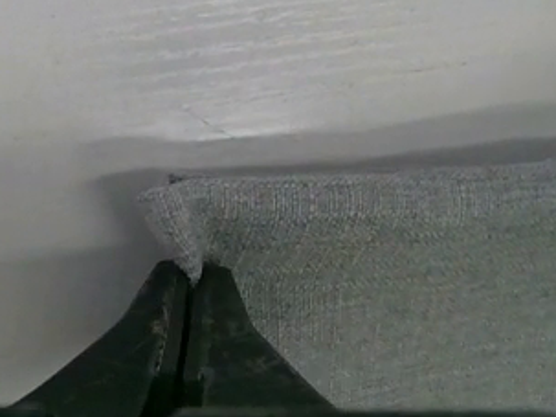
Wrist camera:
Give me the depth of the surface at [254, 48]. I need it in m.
~0.145 metres.
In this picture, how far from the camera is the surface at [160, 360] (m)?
~0.091 metres.
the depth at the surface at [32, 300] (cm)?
~14.3 centimetres.
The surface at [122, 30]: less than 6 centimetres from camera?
No.
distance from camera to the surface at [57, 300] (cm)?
~14.5 centimetres.
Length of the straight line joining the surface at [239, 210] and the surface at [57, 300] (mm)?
~42 millimetres.
